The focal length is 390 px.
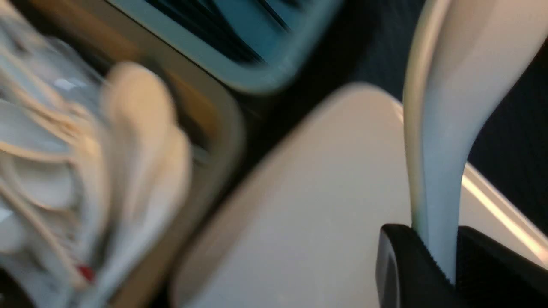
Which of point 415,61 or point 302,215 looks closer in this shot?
point 415,61

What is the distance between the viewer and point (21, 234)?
0.24m

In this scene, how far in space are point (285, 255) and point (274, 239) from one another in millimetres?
14

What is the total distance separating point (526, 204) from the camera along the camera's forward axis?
271mm

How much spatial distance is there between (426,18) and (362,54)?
0.18 metres

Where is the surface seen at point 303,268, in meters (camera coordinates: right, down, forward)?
(0.020, 0.077, 0.270)

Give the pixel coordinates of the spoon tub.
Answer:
(223, 128)

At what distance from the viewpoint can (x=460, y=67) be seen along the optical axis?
0.13 metres

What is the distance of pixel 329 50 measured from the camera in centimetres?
29.4

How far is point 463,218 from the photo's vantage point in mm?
273

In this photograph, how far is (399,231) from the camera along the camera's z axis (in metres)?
0.11

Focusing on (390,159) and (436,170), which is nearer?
(436,170)

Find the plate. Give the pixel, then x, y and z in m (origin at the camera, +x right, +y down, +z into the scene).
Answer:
[308,201], at (0.024, 0.030, 0.277)

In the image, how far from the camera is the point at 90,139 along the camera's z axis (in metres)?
0.23

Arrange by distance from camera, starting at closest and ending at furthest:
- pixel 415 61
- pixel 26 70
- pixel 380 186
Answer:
1. pixel 415 61
2. pixel 26 70
3. pixel 380 186

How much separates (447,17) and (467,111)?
3.1cm

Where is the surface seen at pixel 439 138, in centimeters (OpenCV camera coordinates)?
(5.3, -0.6, 12.5)

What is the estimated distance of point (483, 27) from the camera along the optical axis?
0.408ft

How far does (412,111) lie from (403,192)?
0.17 metres
